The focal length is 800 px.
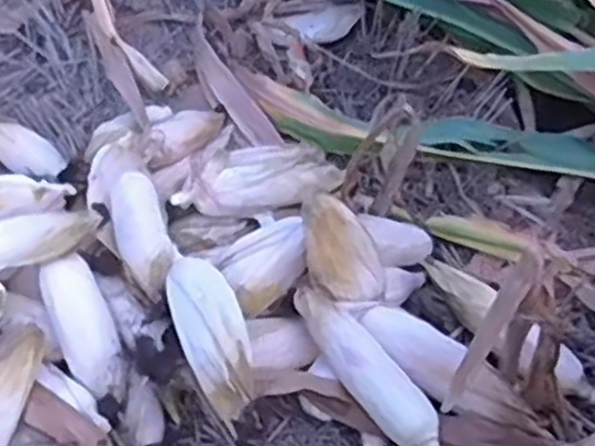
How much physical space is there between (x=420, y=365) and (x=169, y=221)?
0.382 metres

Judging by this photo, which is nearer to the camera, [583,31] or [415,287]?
[415,287]

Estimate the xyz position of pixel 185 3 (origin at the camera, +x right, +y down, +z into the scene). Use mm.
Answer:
(-227, -444, 1598)

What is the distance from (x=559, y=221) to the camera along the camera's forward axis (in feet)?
3.765

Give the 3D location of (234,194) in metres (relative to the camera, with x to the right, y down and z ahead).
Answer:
(-0.082, -0.037, 1.044)

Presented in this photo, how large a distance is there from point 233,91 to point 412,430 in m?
0.695

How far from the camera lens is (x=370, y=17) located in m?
1.436

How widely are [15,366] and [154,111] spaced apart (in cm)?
53.3

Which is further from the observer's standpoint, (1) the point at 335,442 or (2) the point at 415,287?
(2) the point at 415,287

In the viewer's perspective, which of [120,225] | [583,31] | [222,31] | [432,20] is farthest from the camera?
[222,31]

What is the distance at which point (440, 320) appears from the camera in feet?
3.457

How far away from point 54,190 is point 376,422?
522mm

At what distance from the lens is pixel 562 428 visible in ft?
2.841

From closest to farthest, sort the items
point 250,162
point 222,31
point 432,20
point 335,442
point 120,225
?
point 335,442, point 120,225, point 250,162, point 432,20, point 222,31

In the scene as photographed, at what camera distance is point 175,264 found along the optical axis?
91.6 cm

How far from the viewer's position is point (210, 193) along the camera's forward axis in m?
1.035

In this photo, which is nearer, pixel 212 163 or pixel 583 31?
pixel 212 163

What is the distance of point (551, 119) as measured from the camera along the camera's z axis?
50.79 inches

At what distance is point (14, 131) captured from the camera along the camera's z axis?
3.996 feet

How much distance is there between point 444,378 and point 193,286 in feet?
0.951

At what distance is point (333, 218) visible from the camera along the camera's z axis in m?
0.946

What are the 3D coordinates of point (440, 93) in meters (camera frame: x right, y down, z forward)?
(0.241, -0.218, 1.358)

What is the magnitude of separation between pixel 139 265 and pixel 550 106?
71.9 centimetres
